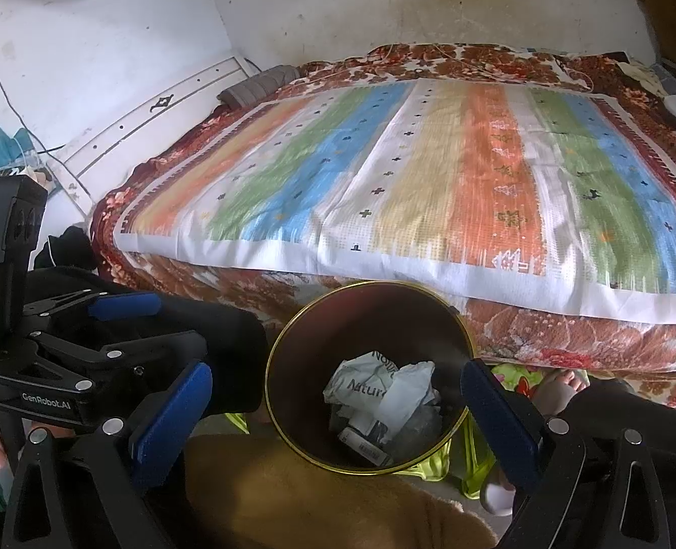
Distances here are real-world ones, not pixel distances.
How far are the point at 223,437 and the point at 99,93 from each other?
1.379 m

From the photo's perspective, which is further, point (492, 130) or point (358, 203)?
point (492, 130)

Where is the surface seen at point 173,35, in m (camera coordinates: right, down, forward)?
(-0.820, -1.204, 1.037)

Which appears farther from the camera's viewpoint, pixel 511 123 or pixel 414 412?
pixel 511 123

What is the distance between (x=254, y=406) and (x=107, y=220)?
0.713 metres

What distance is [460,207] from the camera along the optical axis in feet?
1.242

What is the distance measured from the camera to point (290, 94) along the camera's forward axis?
116.7 cm

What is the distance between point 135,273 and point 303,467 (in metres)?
0.721

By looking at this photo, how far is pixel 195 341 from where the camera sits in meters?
0.140

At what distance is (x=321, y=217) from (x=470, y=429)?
1.841 feet

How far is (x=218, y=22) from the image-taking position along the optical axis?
1.220 meters

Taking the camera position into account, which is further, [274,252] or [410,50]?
[410,50]

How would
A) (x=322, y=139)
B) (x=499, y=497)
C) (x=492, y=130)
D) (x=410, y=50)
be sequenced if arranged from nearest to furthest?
(x=499, y=497) → (x=492, y=130) → (x=322, y=139) → (x=410, y=50)

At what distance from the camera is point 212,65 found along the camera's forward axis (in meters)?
1.269

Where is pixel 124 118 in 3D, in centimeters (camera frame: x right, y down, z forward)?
(-90.4, -66.4, 96.2)

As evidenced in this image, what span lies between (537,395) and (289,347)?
434 millimetres

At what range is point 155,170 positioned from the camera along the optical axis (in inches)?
34.26

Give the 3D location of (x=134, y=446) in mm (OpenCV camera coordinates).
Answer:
(-54, 46, 60)

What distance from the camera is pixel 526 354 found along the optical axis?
36.9 centimetres

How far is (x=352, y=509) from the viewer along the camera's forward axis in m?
0.275

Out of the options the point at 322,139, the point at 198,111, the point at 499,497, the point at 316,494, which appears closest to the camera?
the point at 316,494

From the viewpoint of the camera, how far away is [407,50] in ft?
3.572

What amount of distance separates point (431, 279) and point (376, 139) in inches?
14.74
